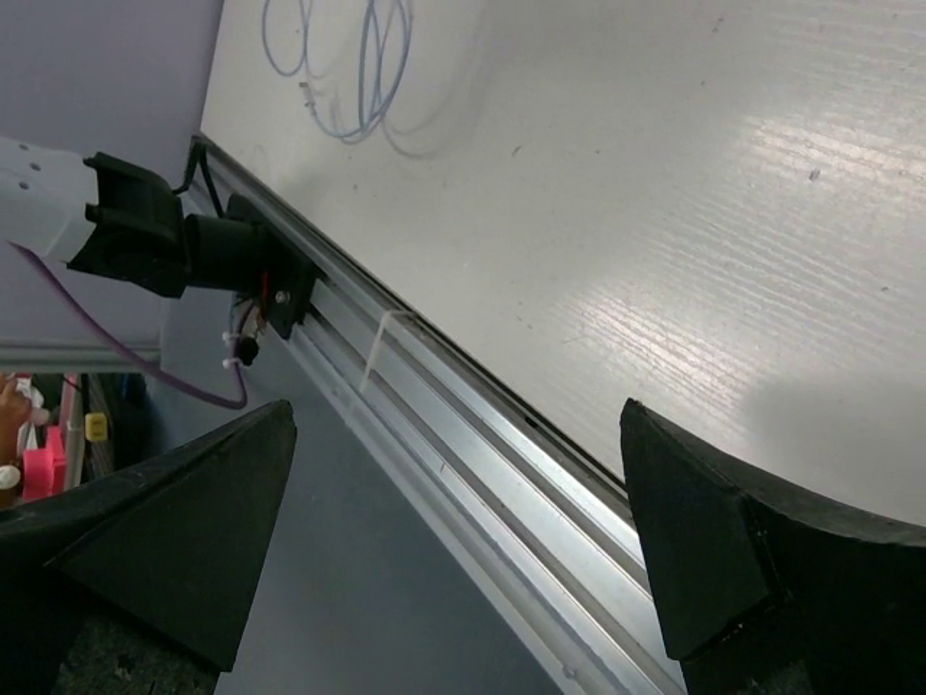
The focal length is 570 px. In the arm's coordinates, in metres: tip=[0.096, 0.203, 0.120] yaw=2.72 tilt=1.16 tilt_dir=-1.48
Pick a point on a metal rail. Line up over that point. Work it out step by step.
Metal rail: at (476, 478)
Where the gripper would land: (681, 400)
Offset right in the picture ≈ -0.119 m
Offset up in the picture ≈ -0.046 m
Picture right, in the arm's axes = (cos(yaw), sin(yaw)) = (cos(2.72), sin(2.72)) = (-0.912, 0.409)
Picture up, in the arm's axes = (-sin(yaw), cos(yaw)) = (-0.409, -0.912)
Move = offset right · picture right + offset up · picture up = -0.119 · (-0.912, 0.409) + (-0.046) · (-0.409, -0.912) = (0.127, -0.007) m
Target = tip + move = (0.096, 0.203) + (0.127, -0.007) = (0.223, 0.196) m
Length of the move = √(0.127² + (-0.007)²) = 0.127 m
Lined up to begin with (within 0.02 m)? 0.127 ≥ 0.02, so no
